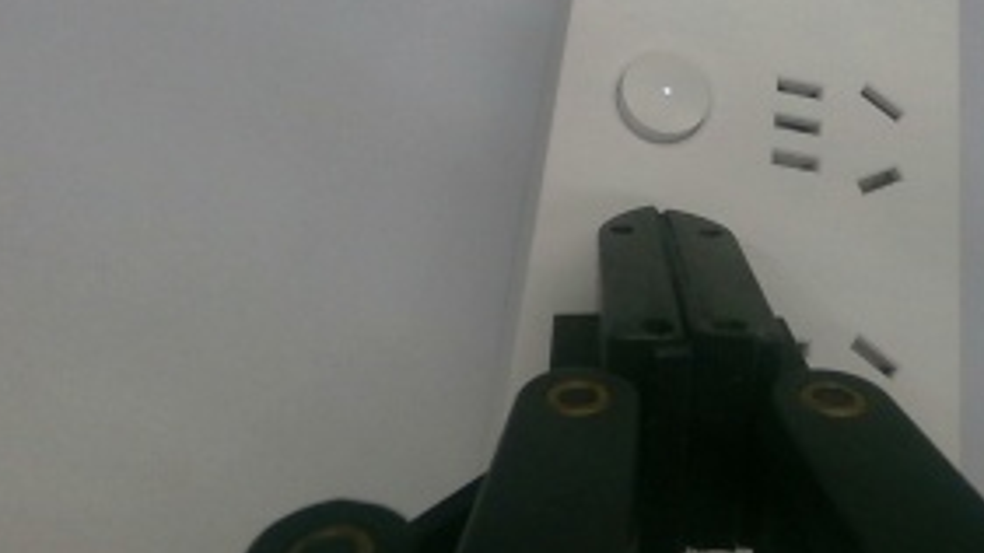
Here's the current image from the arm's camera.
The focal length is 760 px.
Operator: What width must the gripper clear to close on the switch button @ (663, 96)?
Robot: 1.5 cm
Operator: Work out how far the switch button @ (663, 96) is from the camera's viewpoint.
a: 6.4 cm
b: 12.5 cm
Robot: b
